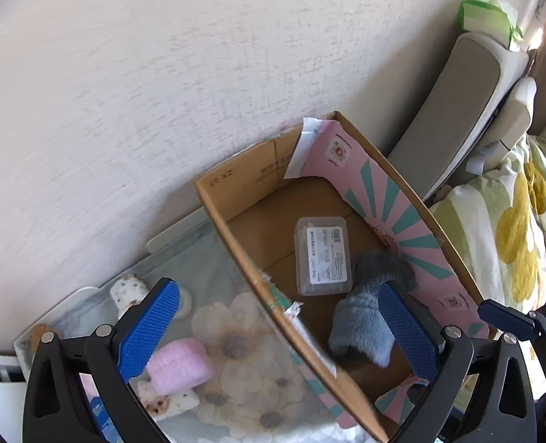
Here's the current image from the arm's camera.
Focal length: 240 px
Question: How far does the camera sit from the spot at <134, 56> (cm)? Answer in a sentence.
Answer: The image puts the spot at <134, 56> at a depth of 9.5 cm.

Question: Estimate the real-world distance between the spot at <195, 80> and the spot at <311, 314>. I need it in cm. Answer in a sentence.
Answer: Between the spot at <195, 80> and the spot at <311, 314>, the distance is 24.2 cm.

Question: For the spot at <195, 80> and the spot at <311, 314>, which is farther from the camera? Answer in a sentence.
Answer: Of the spot at <195, 80> and the spot at <311, 314>, the more remote from the camera is the spot at <311, 314>.

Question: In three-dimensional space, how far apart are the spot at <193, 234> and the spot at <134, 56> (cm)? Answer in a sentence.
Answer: A string stretched from the spot at <193, 234> to the spot at <134, 56> would measure 21.3 cm.

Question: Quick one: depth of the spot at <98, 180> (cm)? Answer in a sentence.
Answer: The camera sees the spot at <98, 180> at a depth of 15.6 cm.

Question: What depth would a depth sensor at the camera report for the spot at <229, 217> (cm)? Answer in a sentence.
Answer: The distance between the lens and the spot at <229, 217> is 27.7 cm.

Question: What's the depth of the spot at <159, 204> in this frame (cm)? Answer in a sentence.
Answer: In this image, the depth of the spot at <159, 204> is roughly 21.8 cm.

